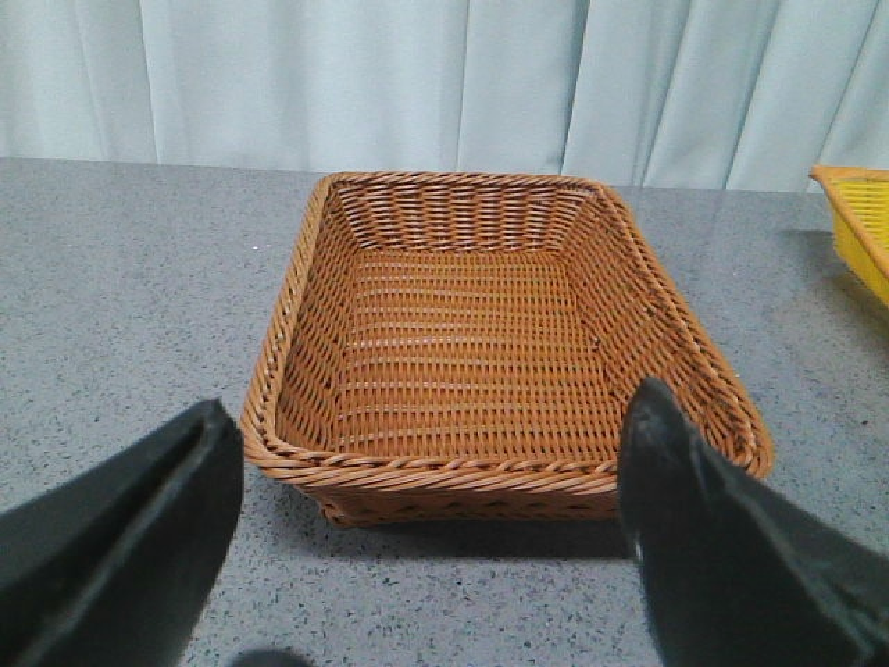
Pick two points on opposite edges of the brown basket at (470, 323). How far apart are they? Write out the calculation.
True size ≈ 24.2 cm
Edges: (261, 351), (709, 339)
Size in pixels = √((709 − 261)² + (351 − 339)²) = 448 px
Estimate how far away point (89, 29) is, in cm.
64.3
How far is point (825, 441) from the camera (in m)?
0.415
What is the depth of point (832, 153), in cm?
74.9
